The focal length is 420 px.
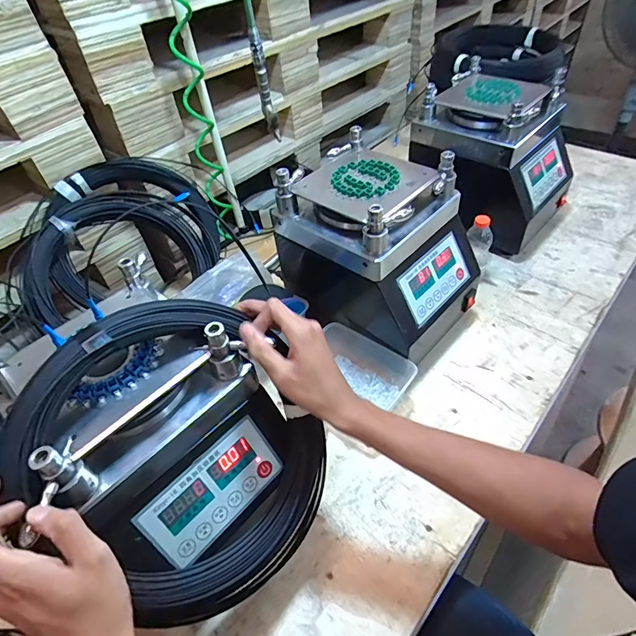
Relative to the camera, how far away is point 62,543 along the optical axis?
310 millimetres

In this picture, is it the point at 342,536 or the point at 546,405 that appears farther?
the point at 546,405

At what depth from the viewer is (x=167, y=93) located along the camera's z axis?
86.0 centimetres

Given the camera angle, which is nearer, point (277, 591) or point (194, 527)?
point (194, 527)

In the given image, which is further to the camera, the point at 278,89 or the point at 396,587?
the point at 278,89

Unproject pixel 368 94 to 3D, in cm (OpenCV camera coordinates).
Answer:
(16.6, -73.6, 138.8)

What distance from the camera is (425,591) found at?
50.3 centimetres

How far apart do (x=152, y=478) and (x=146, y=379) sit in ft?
0.33

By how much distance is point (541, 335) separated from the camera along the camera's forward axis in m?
0.76

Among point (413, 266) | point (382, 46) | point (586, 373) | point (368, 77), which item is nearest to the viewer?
point (413, 266)

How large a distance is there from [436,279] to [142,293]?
0.43m

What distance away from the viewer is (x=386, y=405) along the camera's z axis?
2.240 feet

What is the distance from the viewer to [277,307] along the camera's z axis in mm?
423

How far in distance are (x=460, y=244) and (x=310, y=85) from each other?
0.70 metres

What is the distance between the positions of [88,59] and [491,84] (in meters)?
0.75

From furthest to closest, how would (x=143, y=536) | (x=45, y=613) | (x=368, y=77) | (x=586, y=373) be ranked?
(x=586, y=373) → (x=368, y=77) → (x=143, y=536) → (x=45, y=613)

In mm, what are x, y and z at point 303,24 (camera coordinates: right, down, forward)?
(-34, -702, 1008)

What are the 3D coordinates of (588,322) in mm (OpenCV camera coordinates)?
(493, 8, 765)

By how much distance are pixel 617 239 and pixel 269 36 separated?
911mm

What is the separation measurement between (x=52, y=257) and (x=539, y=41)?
1265 millimetres

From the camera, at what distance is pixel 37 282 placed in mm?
713

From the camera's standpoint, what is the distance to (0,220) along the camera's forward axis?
78.2 centimetres

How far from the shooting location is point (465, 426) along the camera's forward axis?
0.65 metres
